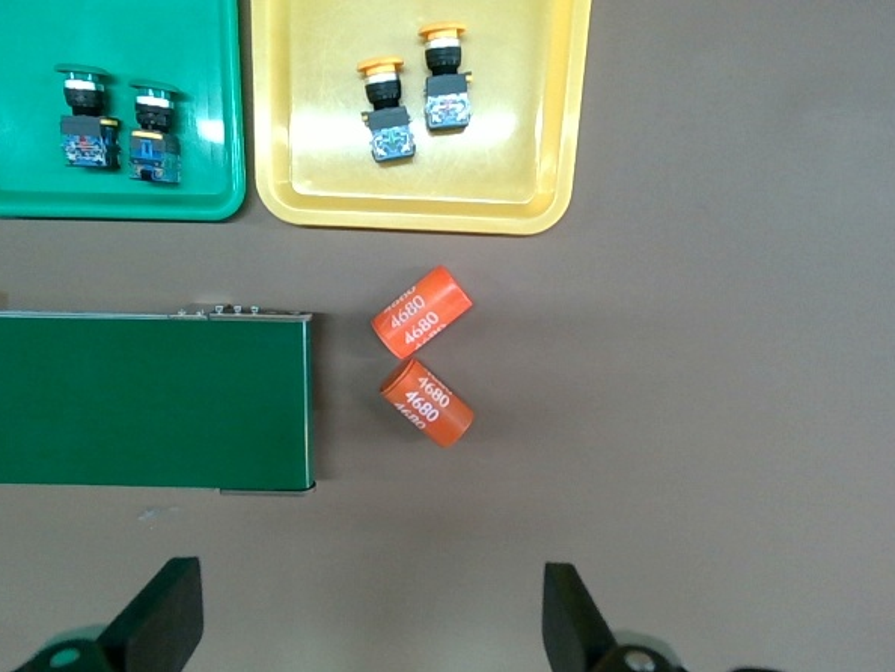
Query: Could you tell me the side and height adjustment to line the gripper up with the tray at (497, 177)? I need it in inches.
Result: Just 3.4 inches right and 7.2 inches up.
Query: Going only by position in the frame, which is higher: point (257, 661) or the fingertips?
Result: In the frame, the fingertips appear higher than point (257, 661).
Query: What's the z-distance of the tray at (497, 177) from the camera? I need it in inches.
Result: It's about 20.1 inches away.
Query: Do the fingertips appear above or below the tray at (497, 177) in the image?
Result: In the image, the fingertips are below the tray at (497, 177).
